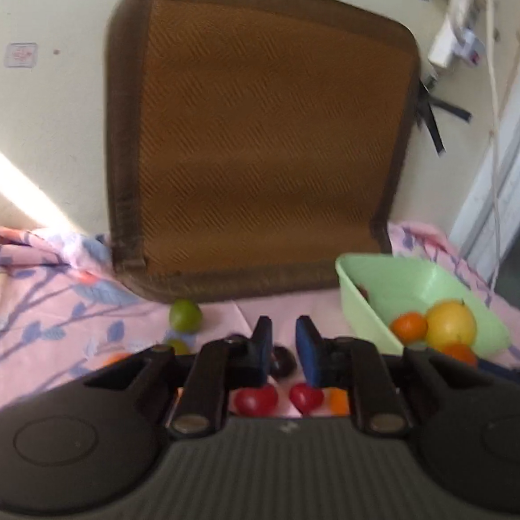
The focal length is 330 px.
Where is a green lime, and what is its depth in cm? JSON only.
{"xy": [186, 315], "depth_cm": 26.9}
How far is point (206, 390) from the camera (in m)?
0.073
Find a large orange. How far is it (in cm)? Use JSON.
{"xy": [408, 327], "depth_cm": 31.0}
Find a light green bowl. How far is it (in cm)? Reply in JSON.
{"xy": [398, 286], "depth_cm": 40.4}
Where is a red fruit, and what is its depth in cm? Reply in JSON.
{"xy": [307, 398], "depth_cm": 22.8}
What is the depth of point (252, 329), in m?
0.302
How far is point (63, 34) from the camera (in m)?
0.206
